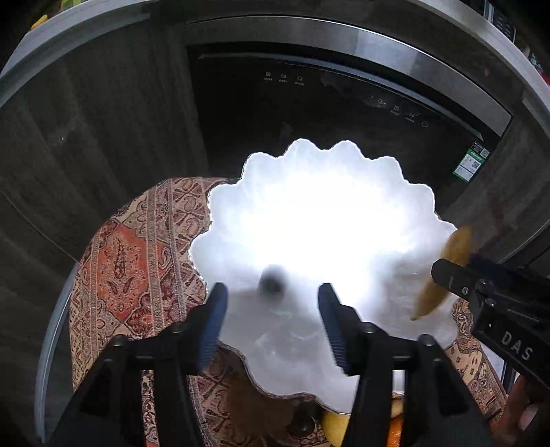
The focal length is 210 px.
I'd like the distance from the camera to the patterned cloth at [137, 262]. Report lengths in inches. Somewhere near 9.0in.
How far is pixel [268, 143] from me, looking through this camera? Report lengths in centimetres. 41.9cm, roughly.
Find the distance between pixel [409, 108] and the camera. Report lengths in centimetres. Estimated at 23.7cm.
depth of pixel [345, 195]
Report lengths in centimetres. I'd say 26.1cm.
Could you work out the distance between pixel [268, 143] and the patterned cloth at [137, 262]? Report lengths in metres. I get 0.339m.
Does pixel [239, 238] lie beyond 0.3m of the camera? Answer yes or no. no
